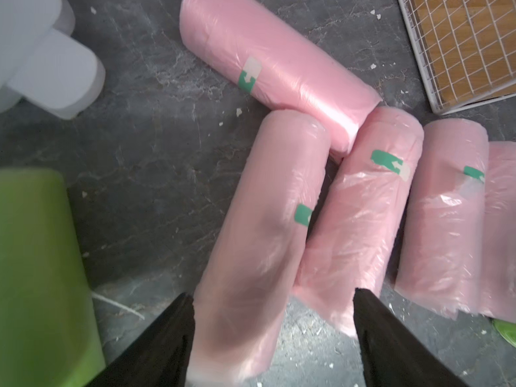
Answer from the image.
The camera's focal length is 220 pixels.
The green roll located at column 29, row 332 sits 4.1 inches from the gripper's fingertips.
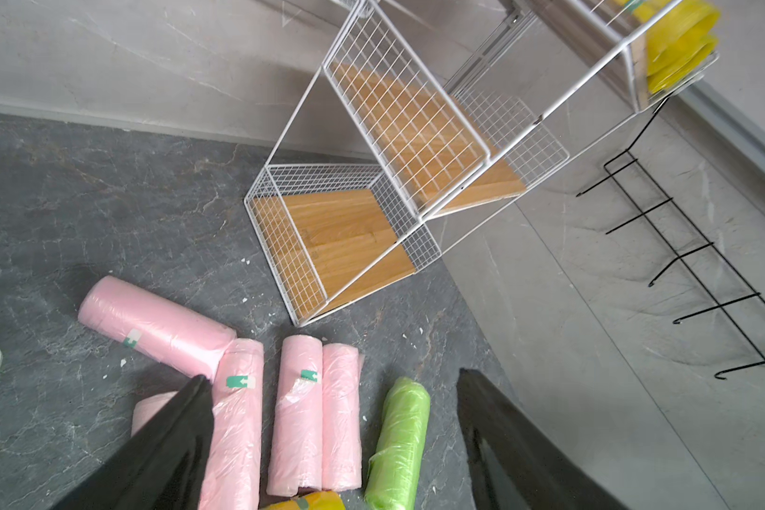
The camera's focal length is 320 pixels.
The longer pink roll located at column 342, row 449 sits 11.5 inches from the gripper's fingertips.
